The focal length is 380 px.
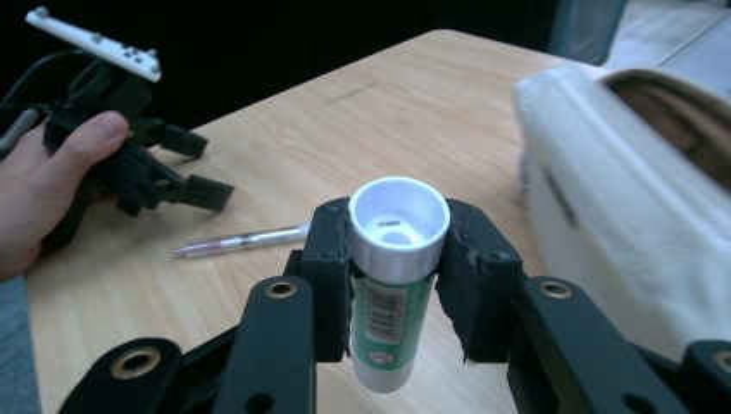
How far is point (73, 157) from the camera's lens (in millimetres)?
238

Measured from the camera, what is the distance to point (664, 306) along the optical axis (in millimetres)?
120

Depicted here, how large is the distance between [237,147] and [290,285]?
35.2cm

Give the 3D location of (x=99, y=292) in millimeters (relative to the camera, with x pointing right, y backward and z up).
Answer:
(-191, -267, -62)

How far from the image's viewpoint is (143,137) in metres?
0.329

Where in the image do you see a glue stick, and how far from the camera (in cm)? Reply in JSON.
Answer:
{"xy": [393, 285], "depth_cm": 9.1}

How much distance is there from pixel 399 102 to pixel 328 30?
2.754 ft

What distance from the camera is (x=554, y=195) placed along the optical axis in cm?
19.5

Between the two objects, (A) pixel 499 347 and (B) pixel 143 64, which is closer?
(A) pixel 499 347

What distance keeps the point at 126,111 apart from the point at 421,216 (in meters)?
0.256

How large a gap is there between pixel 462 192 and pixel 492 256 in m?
0.238

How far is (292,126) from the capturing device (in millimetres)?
411

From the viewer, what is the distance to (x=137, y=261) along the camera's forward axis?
28.6 cm

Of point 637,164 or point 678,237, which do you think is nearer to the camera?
point 678,237

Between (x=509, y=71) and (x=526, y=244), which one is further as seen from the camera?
(x=509, y=71)

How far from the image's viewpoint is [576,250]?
187 millimetres

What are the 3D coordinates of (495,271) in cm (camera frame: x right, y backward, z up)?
(2.6, -7.4, -1.3)

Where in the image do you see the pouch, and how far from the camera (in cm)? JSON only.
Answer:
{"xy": [621, 199], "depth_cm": 14.4}

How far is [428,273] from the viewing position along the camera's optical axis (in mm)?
91
